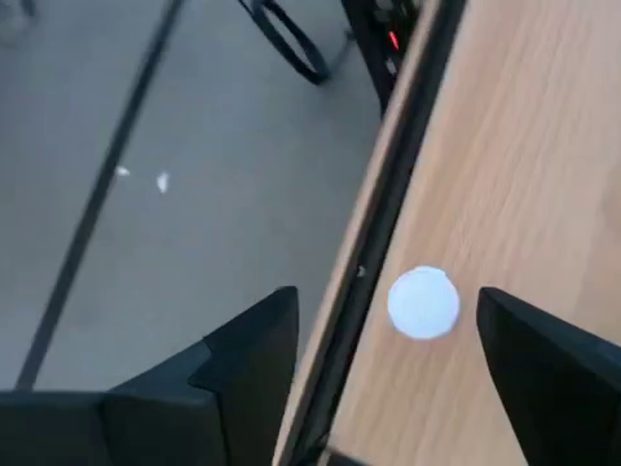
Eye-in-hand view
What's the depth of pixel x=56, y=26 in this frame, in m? 1.731
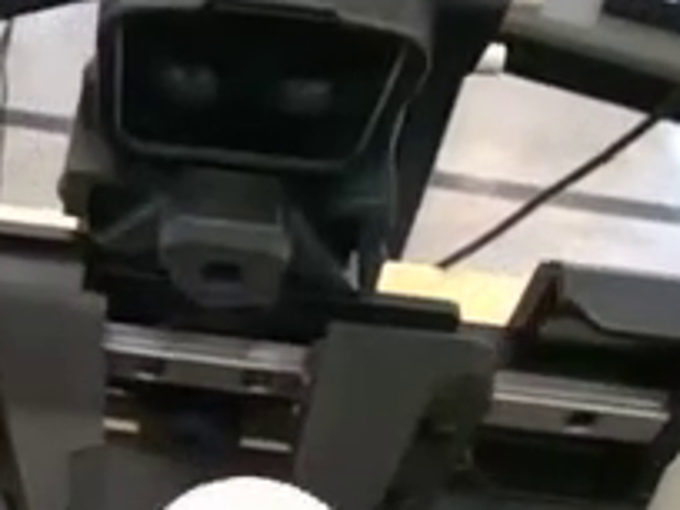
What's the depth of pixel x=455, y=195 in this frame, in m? 2.407
